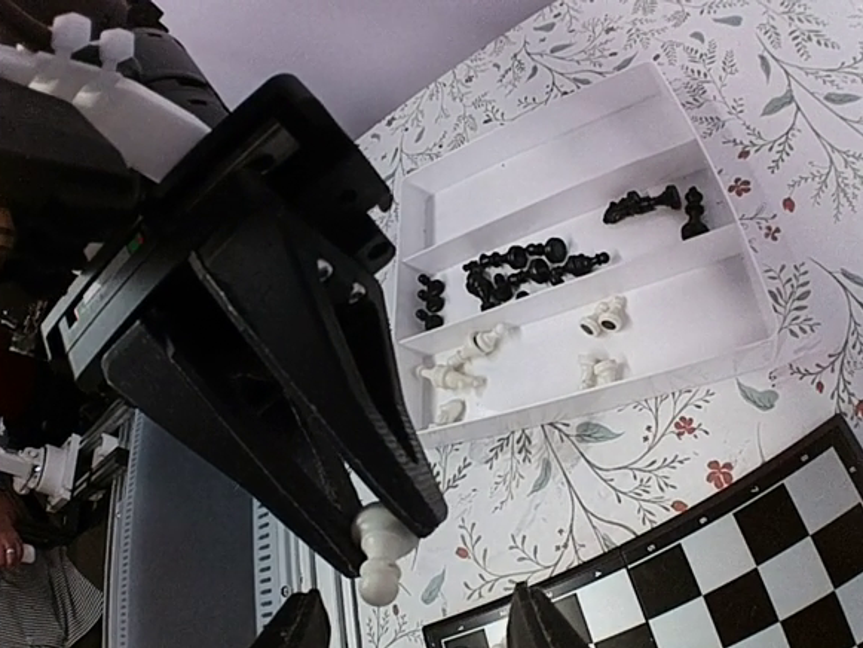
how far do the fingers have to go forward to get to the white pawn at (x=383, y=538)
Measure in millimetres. 14 mm
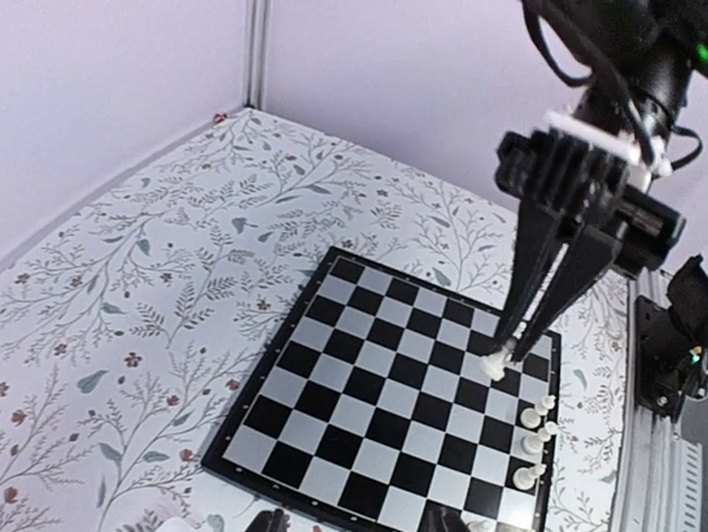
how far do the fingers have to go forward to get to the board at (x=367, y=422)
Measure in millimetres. 222 mm
